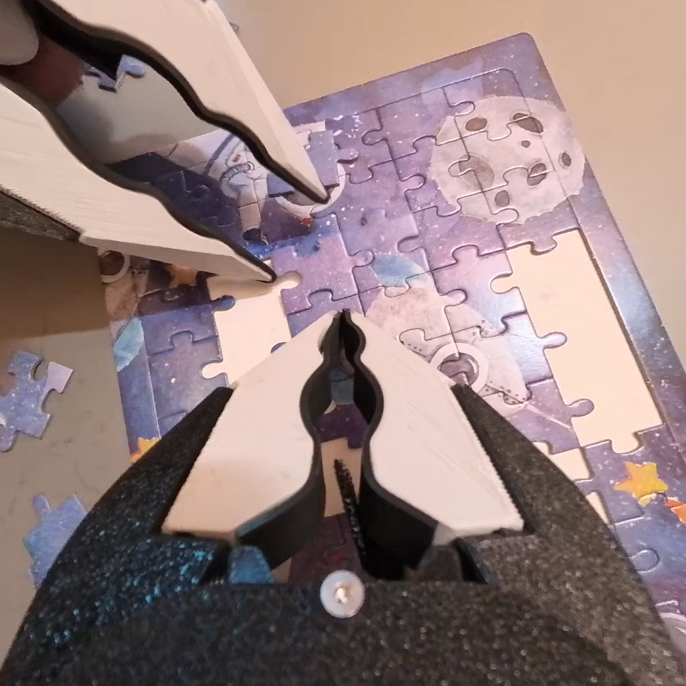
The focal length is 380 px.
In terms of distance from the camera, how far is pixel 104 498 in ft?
0.23

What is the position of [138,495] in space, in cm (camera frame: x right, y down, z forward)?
(-3.7, 2.8, 6.9)

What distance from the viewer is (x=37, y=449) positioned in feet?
0.52

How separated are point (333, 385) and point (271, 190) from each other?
0.09 meters

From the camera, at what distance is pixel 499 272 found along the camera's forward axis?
15.4 cm

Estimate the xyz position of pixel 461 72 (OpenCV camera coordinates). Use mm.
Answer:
(54, -122, 175)

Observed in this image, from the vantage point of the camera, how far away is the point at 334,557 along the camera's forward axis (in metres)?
0.14

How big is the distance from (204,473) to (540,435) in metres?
0.12

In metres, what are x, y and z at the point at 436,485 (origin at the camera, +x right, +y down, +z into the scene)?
(0.018, 0.027, 0.070)

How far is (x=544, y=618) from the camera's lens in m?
0.05

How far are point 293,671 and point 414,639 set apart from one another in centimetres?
1.5

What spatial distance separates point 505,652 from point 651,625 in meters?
0.02

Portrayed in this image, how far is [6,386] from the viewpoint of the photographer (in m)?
0.17

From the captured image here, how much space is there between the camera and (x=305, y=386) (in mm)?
95

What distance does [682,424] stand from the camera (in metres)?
0.14

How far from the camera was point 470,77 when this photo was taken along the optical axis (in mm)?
174

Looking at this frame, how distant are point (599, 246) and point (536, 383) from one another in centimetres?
6.2

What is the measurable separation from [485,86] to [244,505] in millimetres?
196
